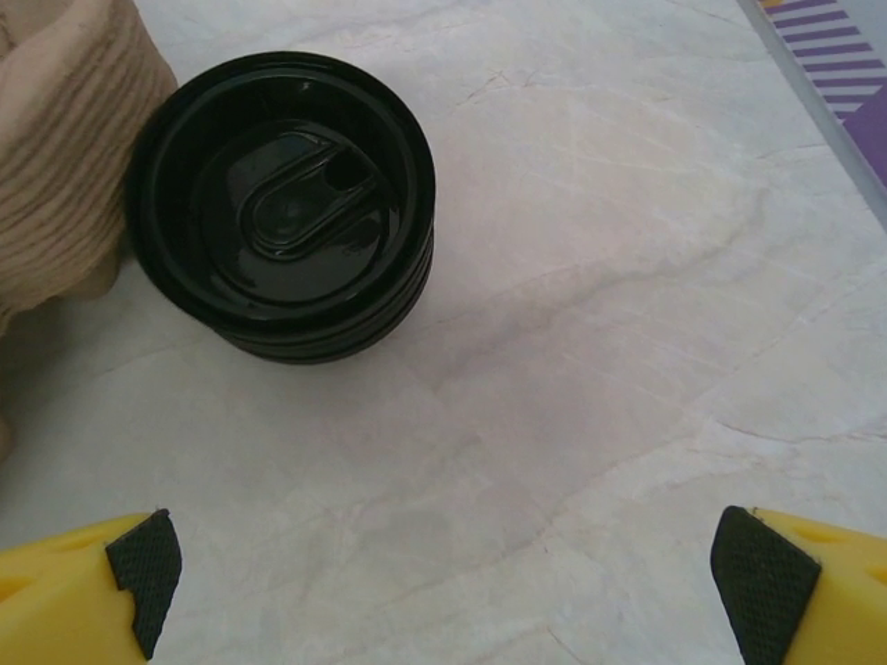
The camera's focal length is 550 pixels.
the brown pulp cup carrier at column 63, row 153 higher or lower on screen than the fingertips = higher
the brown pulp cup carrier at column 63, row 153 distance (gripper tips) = 13.3 centimetres
